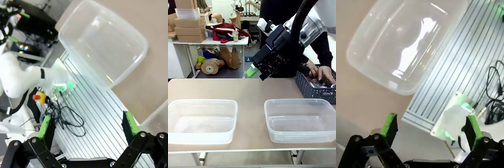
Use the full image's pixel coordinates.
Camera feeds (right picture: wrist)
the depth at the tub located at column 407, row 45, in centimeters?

38.8 cm.

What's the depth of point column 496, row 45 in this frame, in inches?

22.3 in.

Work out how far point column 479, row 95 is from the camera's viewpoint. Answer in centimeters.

57.9 cm.

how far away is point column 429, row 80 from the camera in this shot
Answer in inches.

21.9 in.

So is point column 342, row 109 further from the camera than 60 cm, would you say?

No.

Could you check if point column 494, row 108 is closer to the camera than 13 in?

No.

